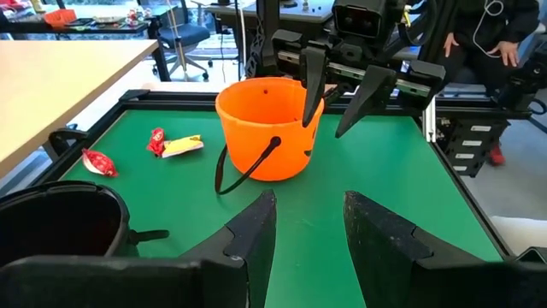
pixel (524, 131) depth (from camera):
2.17 meters
camera depth of pixel (167, 56):
2.70 meters
range to the orange bucket near (266, 128):
0.39 meters
